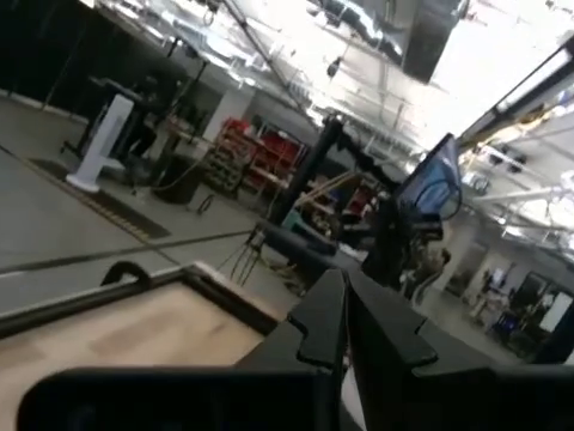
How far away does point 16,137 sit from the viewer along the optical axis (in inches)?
161.30

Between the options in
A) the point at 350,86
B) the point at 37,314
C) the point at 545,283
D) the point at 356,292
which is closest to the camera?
the point at 356,292

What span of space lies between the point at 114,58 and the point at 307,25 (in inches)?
100.76

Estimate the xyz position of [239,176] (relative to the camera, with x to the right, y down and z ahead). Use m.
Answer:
(-0.618, -0.516, 5.210)

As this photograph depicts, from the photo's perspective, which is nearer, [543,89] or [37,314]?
[37,314]

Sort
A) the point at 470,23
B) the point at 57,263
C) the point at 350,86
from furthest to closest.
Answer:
the point at 350,86 → the point at 470,23 → the point at 57,263

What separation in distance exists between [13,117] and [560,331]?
5.491 meters

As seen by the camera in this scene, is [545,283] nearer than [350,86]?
Yes

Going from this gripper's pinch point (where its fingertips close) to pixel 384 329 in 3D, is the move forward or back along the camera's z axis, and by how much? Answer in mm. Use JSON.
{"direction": "back", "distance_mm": 40}

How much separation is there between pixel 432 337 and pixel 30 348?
1.756 feet

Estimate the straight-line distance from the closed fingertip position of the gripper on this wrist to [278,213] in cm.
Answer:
127.7

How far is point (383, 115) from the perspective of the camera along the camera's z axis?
187.16 inches

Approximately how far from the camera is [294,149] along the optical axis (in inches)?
202.25

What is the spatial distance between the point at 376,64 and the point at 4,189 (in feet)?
12.862

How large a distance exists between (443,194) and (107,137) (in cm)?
393.9

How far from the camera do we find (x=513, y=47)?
10.726 feet

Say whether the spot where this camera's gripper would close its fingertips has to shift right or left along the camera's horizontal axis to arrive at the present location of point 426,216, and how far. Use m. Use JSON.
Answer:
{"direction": "right", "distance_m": 0.242}

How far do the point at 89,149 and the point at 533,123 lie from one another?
4.573 metres

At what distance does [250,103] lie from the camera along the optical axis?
203.58 inches

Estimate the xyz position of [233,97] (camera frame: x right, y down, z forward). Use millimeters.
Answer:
(-694, -1556, 5178)

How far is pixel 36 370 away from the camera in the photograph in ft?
1.453

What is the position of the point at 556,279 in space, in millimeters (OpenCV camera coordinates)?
(3021, 716, 4121)

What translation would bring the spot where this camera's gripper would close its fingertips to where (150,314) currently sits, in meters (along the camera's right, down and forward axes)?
(-0.248, 0.147, 0.559)

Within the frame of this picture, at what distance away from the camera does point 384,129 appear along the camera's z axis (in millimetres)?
4786

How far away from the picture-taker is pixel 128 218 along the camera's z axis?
370.7 cm

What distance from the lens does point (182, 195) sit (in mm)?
4999

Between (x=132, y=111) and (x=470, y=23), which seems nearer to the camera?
(x=470, y=23)
